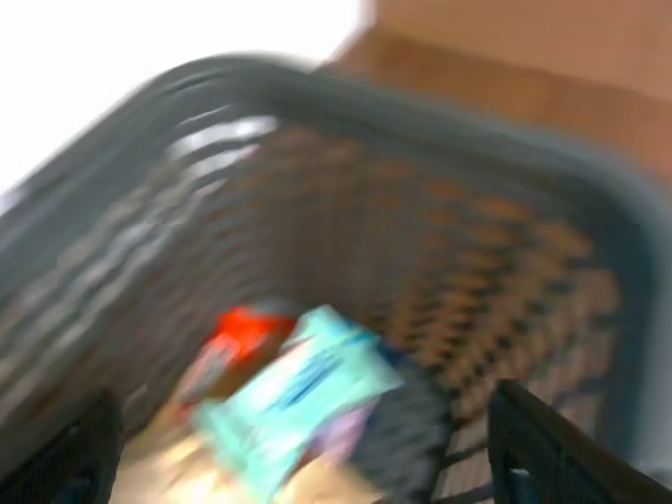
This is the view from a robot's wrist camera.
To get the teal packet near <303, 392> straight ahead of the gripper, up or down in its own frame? down
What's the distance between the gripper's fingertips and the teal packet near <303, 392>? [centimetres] 25.6 centimetres
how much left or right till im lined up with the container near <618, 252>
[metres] 0.161 metres right
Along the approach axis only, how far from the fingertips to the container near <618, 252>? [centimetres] 12.4 centimetres
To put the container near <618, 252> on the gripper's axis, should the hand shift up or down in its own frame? down
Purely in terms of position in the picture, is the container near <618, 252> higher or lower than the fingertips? higher
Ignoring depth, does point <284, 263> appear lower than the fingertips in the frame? no
